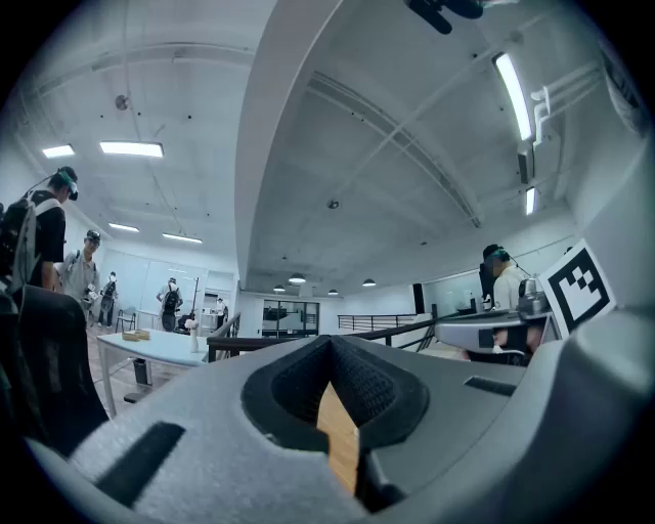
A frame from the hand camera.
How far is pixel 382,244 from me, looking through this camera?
5.13 metres.
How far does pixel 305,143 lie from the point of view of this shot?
2.08 metres.
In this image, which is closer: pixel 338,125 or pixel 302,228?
Pixel 338,125.
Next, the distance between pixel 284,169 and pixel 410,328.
3.19 metres.
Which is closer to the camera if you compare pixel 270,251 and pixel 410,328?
Pixel 410,328.
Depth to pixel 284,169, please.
2.52 metres.
